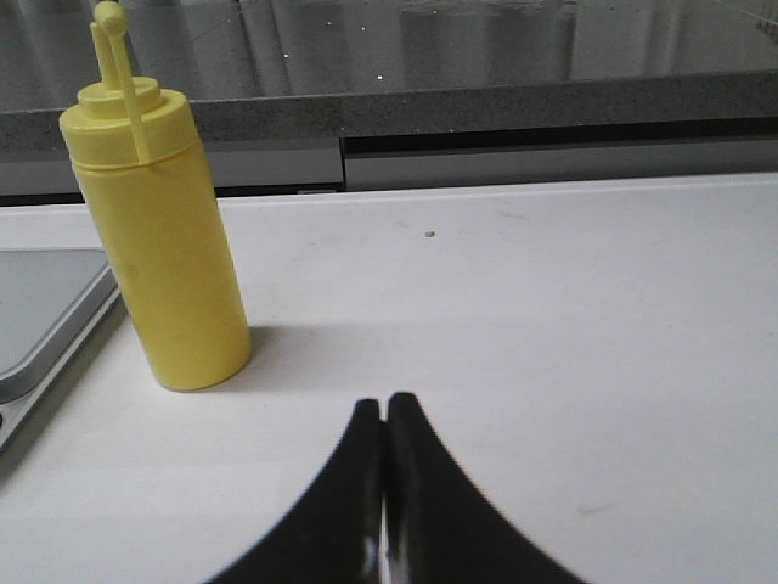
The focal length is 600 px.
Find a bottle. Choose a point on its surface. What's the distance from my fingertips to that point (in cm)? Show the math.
Where the fingertips would meet: pixel (400, 442), depth: about 11.7 cm
Bottle: pixel (157, 231), depth: about 29.8 cm
Forward = object depth - fingertip depth = 29.8 - 11.7 = 18.1 cm
Right of the fingertips: about -11.6 cm
Down from the fingertips: about -5.5 cm
Distance = sqrt(forward^2 + right^2 + down^2) = sqrt(18.1^2 + (-11.6)^2 + (-5.5)^2) = 22.2 cm
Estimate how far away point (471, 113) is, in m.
0.53
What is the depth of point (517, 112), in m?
0.53
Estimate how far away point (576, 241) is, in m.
0.48
